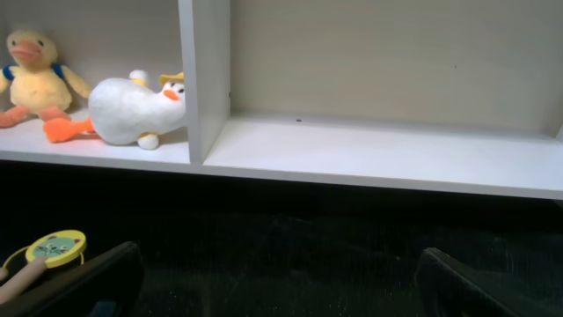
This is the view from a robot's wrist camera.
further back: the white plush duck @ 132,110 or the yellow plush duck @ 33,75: yellow plush duck
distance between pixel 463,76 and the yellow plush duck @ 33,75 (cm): 62
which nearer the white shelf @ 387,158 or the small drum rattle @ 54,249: small drum rattle
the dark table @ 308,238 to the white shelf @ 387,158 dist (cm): 14
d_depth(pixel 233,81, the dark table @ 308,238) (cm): 12
